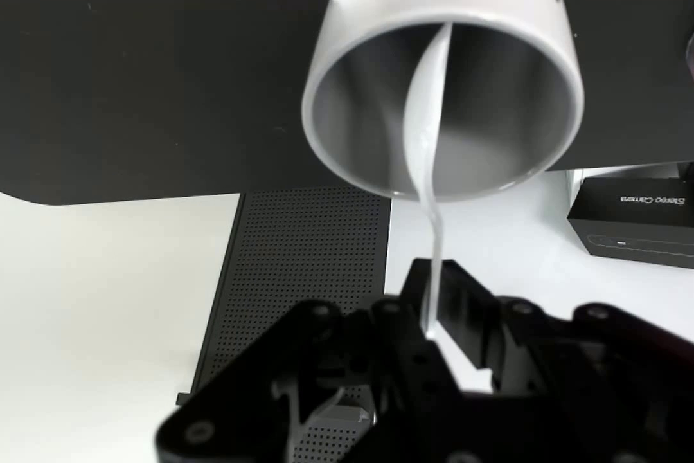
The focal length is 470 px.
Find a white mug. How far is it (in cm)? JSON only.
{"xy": [513, 95], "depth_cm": 17.2}
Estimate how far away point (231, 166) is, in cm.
40.2
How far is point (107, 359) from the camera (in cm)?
82.3
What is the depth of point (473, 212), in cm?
81.3
